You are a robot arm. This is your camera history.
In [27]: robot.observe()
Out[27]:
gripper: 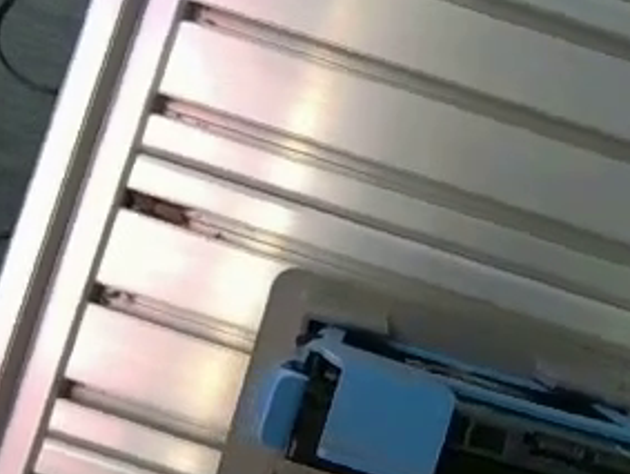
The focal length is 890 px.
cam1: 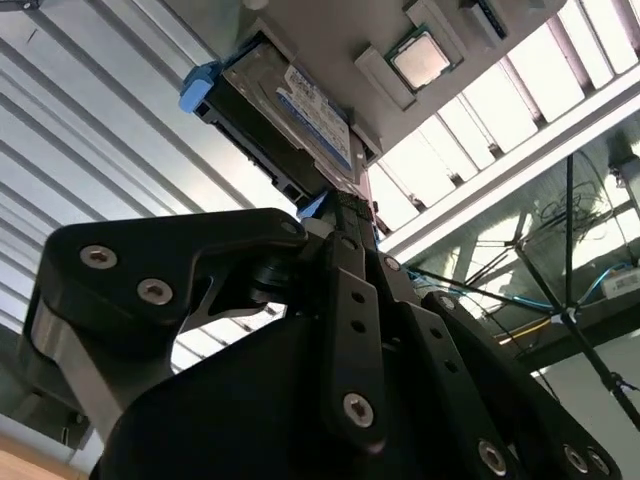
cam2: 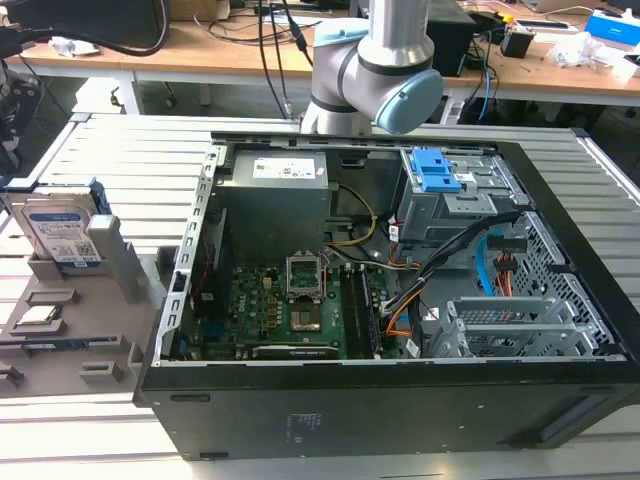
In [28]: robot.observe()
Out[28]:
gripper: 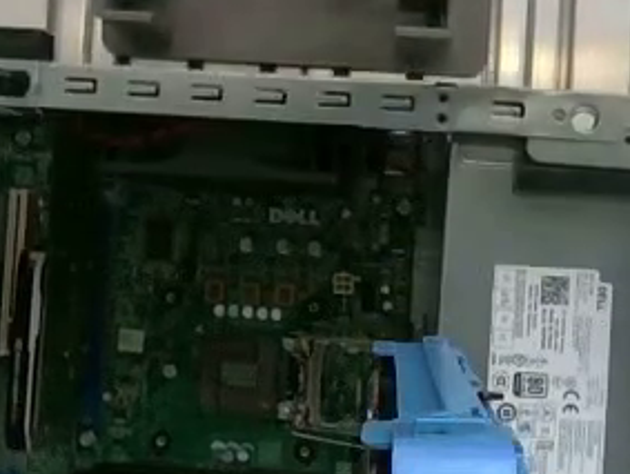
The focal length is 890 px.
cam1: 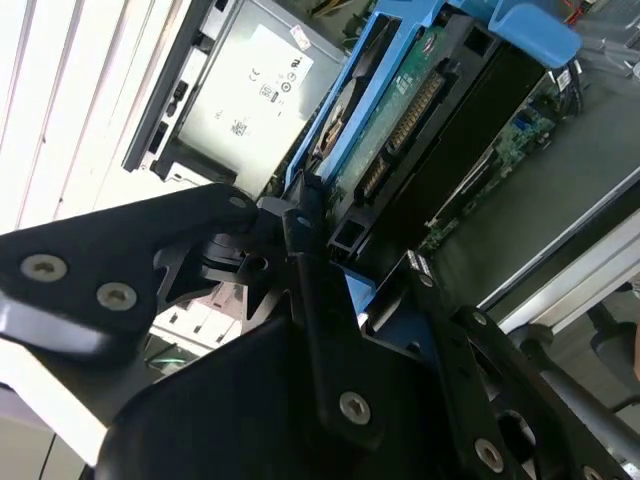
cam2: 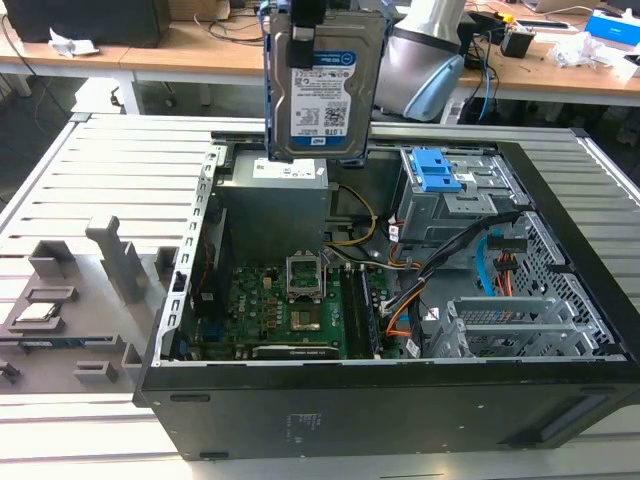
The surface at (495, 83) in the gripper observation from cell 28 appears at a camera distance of 18.6 inches.
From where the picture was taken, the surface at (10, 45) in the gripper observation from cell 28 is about 13.6 inches away.
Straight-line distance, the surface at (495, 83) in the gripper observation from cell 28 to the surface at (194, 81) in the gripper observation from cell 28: 8.6 inches.
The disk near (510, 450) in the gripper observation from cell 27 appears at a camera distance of 7.7 inches.
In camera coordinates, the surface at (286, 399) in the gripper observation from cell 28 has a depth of 18.0 inches.
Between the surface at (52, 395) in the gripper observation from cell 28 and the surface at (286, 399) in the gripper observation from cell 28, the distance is 4.5 inches.
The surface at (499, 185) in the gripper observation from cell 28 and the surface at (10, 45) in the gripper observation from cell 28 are 7.6 inches apart.
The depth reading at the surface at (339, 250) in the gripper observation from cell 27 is 14.0 inches.
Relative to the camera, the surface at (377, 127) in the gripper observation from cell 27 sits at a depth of 14.1 inches.
